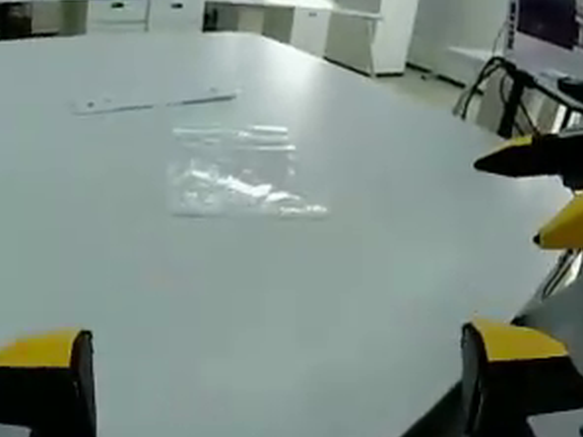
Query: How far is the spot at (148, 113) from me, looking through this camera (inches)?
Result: Roughly 23.4 in from the viewpoint.
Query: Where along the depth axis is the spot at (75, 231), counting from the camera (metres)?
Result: Looks like 0.342 m.
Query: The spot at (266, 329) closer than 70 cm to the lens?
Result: Yep.
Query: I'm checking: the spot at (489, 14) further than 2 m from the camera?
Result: Yep.
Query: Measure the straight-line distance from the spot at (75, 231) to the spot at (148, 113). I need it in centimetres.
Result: Best guess: 30.9 cm.
